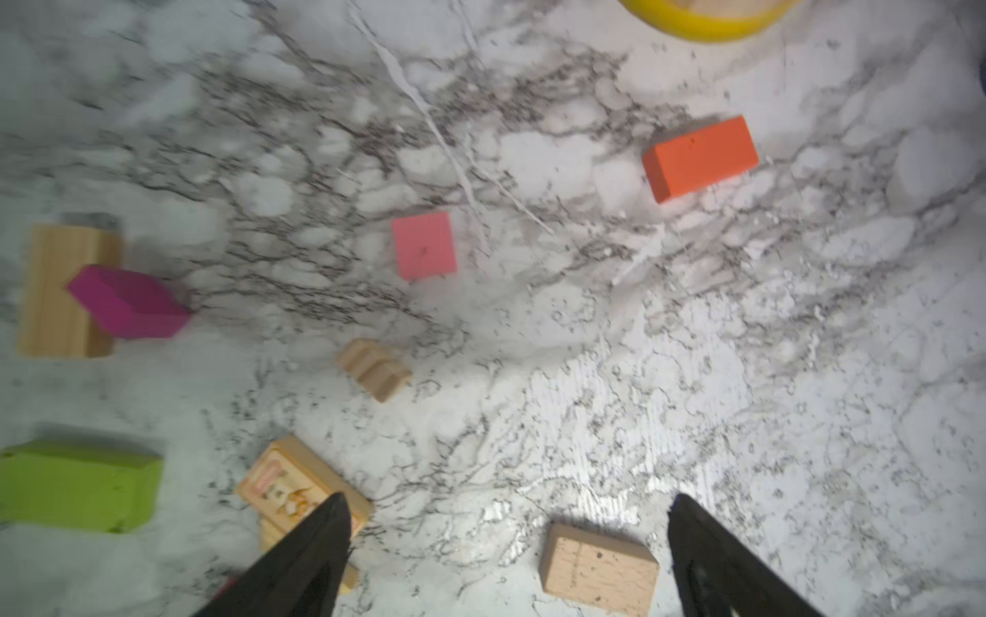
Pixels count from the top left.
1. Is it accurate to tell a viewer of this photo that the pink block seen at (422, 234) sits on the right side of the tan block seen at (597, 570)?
no
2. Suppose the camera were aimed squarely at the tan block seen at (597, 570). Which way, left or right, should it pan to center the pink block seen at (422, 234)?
left
